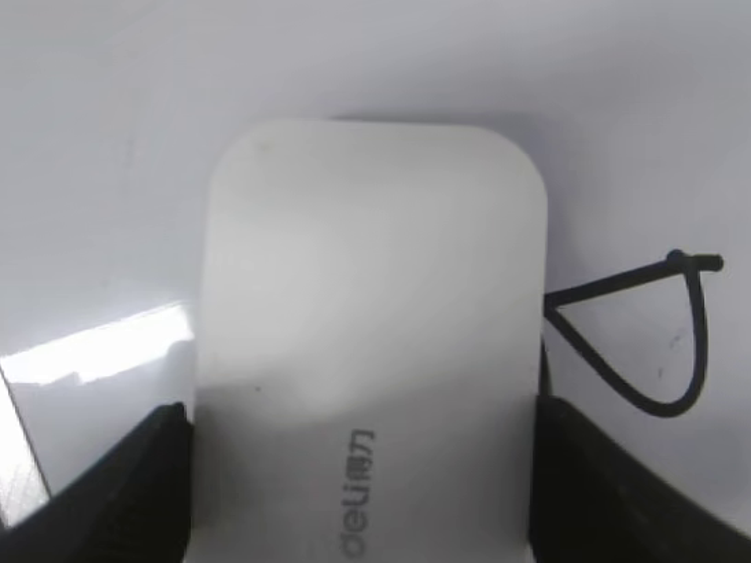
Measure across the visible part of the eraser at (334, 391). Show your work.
Physical size ≈ 5.6 cm
Edge pixels: (196, 388), (534, 397)
Size in pixels = √((534 − 196)² + (397 − 388)²) = 338 px
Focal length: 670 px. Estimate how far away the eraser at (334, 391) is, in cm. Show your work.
Distance from the camera = focal length × physical size / size in pixels = 670 × 5.6 / 338 = 11.1 cm
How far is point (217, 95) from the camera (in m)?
0.15
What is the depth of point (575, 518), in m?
0.10
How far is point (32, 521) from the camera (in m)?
0.08
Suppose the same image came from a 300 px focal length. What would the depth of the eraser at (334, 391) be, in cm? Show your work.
Distance from the camera = focal length × physical size / size in pixels = 300 × 5.6 / 338 = 5.0 cm
